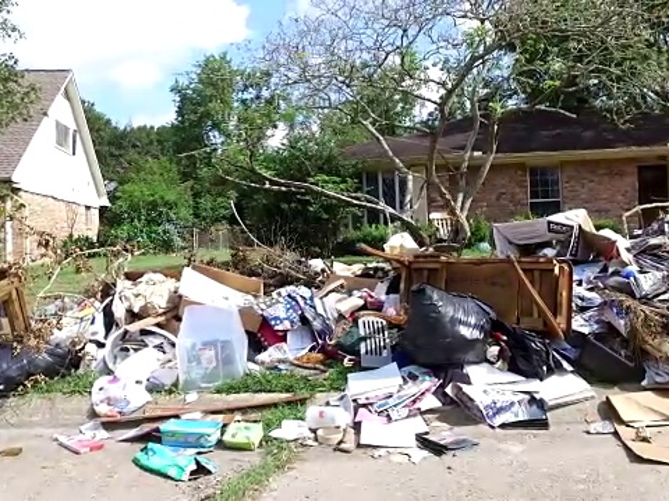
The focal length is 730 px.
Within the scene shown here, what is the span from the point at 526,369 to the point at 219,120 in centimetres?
1011

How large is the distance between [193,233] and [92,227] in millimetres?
6343

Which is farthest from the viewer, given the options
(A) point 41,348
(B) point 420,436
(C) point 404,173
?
(C) point 404,173

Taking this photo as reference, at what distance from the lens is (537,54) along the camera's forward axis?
14101 millimetres

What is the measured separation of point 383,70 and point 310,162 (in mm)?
5512

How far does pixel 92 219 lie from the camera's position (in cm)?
2769

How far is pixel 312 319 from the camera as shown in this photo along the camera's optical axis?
20.8 feet

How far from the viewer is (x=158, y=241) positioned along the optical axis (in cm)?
2444

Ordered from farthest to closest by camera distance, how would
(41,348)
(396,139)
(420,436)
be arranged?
(396,139) → (41,348) → (420,436)

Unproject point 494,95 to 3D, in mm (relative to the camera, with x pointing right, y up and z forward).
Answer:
(3262, 3179, 14944)

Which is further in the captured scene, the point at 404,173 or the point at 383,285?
the point at 404,173

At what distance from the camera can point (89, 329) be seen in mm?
6358

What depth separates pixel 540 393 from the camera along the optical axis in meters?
5.03

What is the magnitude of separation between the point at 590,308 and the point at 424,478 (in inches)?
104

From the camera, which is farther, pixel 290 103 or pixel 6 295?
pixel 290 103

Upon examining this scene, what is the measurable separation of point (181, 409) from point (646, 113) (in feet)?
62.8

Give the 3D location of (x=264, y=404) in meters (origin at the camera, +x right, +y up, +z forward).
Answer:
(-0.50, -1.09, 5.14)

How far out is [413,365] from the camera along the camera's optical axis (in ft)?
17.8

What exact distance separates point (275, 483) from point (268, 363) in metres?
2.02

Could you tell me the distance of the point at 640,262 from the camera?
21.7 ft

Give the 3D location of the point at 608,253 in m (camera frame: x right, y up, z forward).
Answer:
(2.54, -0.03, 6.78)

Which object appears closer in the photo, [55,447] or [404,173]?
[55,447]

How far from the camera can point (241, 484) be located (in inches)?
155
